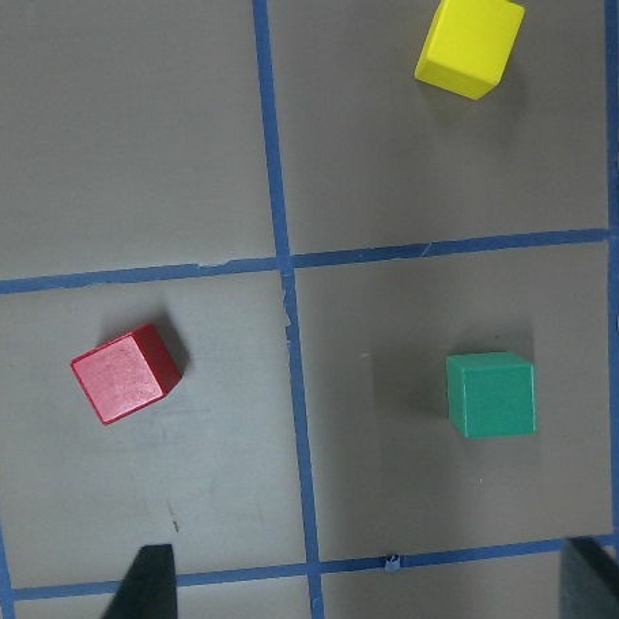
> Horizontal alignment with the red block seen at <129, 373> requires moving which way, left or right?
left
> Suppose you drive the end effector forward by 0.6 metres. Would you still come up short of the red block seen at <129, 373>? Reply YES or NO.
NO
